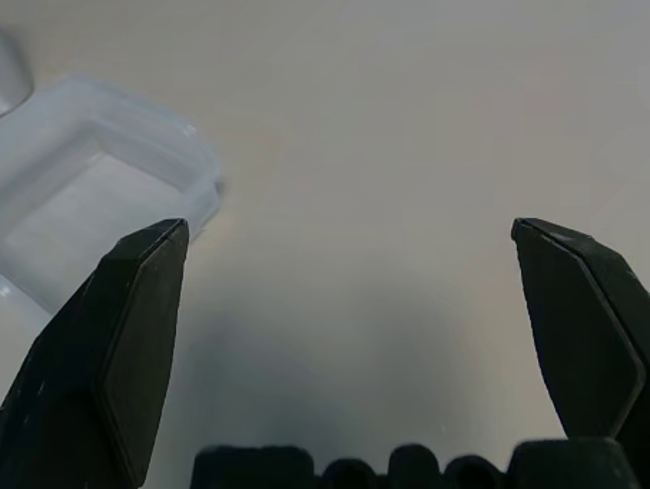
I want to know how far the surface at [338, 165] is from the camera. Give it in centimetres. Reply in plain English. In camera coordinates, the surface at [338, 165] has a depth of 27.0 cm.
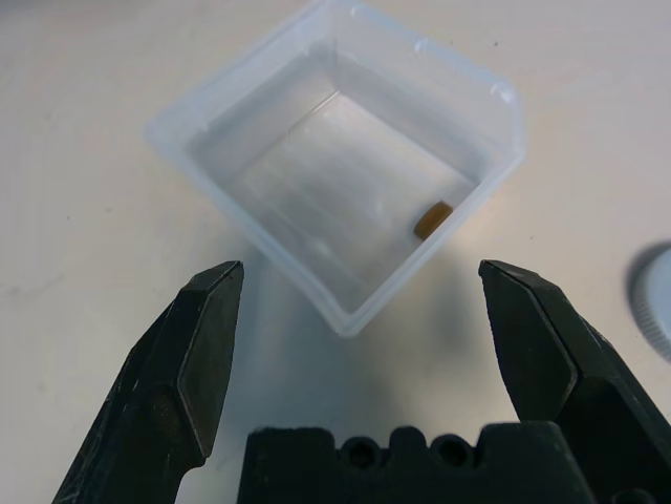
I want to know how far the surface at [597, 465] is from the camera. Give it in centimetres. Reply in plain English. In camera coordinates, the surface at [597, 465] has a depth of 7.5 cm.
